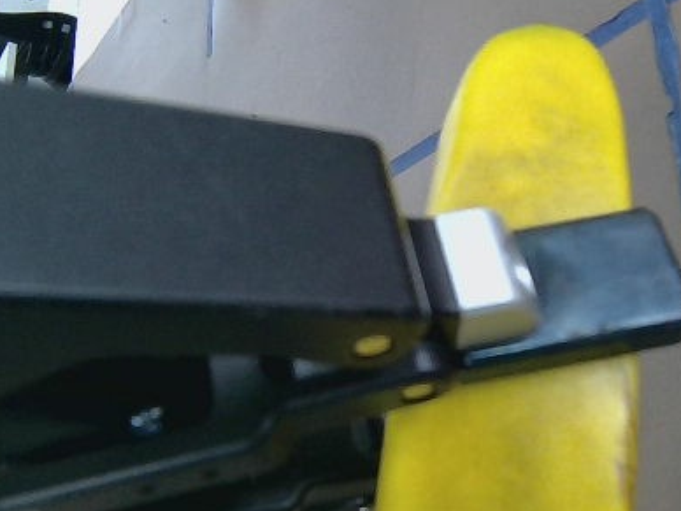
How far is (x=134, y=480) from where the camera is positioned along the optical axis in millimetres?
117

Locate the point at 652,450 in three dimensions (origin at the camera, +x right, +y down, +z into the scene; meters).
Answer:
(0.108, 0.068, 0.274)

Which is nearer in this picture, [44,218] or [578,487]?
[44,218]

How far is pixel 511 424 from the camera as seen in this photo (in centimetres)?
11.9

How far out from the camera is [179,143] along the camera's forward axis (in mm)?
97

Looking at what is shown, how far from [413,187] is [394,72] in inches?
2.98

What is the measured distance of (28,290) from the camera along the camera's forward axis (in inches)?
3.30

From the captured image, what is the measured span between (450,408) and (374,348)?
2.4 centimetres

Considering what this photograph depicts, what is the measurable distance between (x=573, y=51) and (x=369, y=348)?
0.267ft

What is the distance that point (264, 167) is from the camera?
0.100m

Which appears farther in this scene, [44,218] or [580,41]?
[580,41]

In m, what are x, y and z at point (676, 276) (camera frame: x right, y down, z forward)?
(0.050, 0.003, 0.119)

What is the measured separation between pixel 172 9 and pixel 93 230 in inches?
29.35

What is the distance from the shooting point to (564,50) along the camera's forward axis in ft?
0.501

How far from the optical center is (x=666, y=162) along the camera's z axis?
0.959ft

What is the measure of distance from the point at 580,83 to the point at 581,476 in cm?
7.2

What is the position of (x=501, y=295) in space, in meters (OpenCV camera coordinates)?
(0.022, 0.006, 0.109)

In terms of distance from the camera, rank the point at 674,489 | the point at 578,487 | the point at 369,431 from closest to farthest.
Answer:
1. the point at 578,487
2. the point at 369,431
3. the point at 674,489

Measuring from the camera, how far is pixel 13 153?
90 millimetres

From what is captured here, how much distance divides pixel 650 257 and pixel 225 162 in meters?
0.065

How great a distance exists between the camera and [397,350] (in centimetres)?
10.5

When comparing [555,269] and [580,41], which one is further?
[580,41]

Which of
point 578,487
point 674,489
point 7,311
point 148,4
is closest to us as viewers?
point 7,311
